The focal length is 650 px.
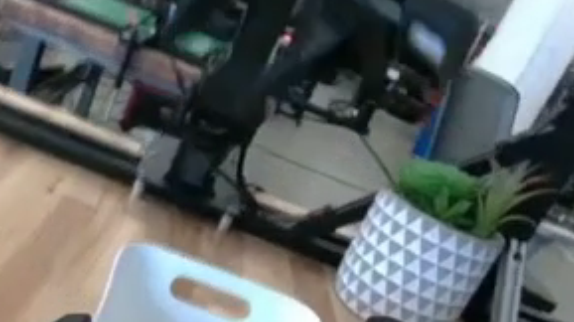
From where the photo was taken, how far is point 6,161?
642mm

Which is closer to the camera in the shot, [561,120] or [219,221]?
[561,120]

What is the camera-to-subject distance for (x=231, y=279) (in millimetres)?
423

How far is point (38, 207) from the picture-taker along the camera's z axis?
57.4cm

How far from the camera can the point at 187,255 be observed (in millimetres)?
623

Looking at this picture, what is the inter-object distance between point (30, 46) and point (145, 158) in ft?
3.73

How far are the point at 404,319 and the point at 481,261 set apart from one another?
92 millimetres

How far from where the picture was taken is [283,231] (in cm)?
76.0

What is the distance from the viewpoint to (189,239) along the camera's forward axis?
0.66 meters

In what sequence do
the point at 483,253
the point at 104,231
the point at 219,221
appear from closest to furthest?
the point at 104,231 < the point at 483,253 < the point at 219,221

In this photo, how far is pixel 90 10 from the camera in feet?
6.50

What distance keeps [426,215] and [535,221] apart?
0.380 feet

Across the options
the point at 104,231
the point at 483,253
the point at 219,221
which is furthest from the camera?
the point at 219,221

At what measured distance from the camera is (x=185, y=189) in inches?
29.18

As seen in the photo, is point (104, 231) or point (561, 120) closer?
point (104, 231)

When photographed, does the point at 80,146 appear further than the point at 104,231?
Yes

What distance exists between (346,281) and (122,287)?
333mm

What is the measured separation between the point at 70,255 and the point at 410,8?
0.33 m

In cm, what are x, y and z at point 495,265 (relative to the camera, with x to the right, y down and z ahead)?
(22.6, 11.7, 74.4)

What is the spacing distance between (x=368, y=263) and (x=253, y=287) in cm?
26.5

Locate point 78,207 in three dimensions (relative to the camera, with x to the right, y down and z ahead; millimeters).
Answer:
(-206, 45, 612)

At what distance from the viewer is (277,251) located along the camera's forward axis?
739 mm

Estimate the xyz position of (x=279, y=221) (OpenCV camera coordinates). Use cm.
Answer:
(-1.1, 7.3, 77.1)
